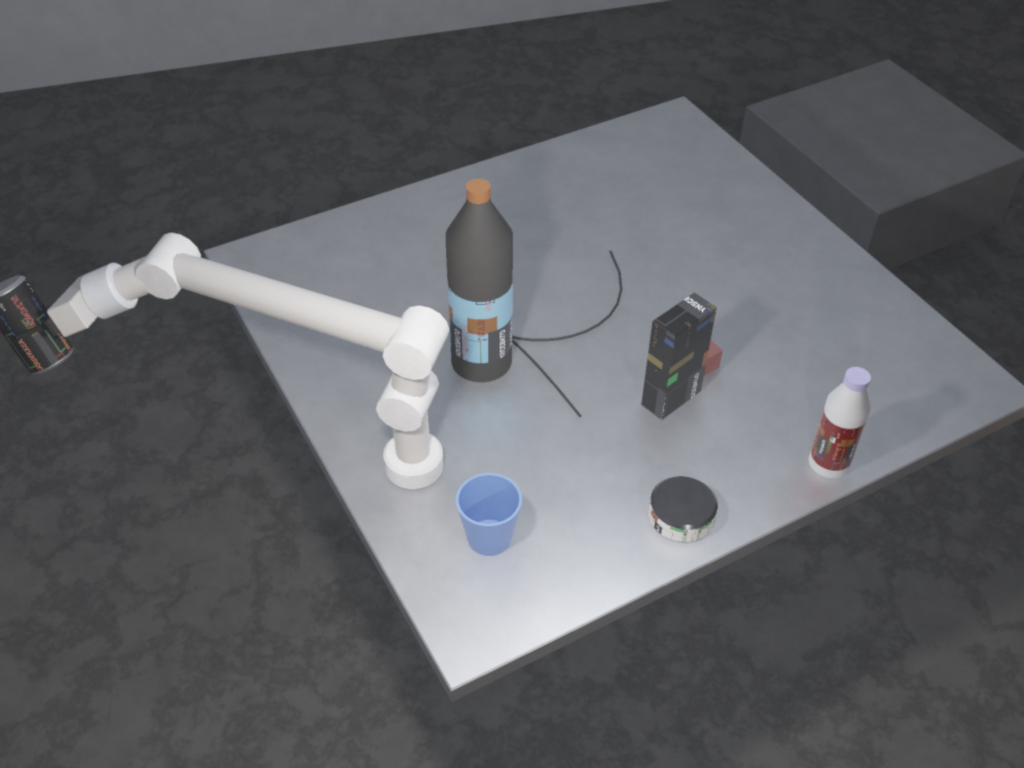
The bottle near column 841, row 425 lies at roughly 5 feet from the camera.
The photo places point column 112, row 297 at a depth of 5 feet.
From the lens, the cup near column 489, row 507 is about 5 feet away.
The camera's distance to the can near column 682, row 508 comes out to 5 feet.
Relative to the camera, point column 470, row 619 sits at a depth of 4 feet.
As the crow flies, the cup near column 489, row 507 to point column 820, row 155 is 6 feet.
